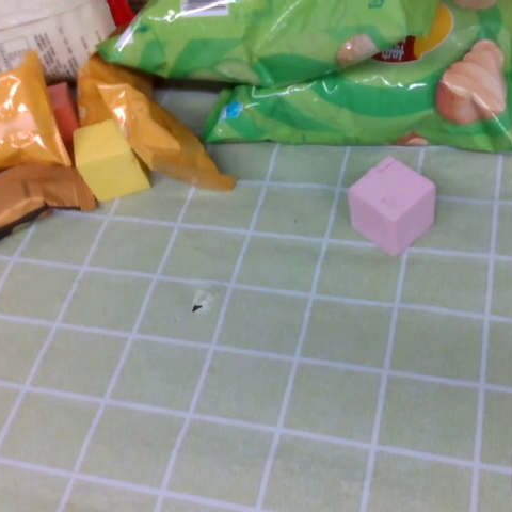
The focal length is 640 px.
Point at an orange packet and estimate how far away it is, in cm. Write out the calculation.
Pixel: (113, 93)
Edges: (79, 78), (234, 180)
Size in pixels = √((234 − 79)² + (180 − 78)²) = 186 px
Physical size ≈ 11.6 cm
Distance from the camera = focal length × physical size / size in pixels = 640 × 11.6 / 186 = 39.9 cm
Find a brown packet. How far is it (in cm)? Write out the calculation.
Pixel: (11, 197)
Edges: (10, 168), (31, 221)
Size in pixels = √((31 − 10)² + (221 − 168)²) = 57 px
Physical size ≈ 3.7 cm
Distance from the camera = focal length × physical size / size in pixels = 640 × 3.7 / 57 = 41.5 cm
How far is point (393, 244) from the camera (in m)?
0.363
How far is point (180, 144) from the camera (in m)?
0.377
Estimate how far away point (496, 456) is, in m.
0.303
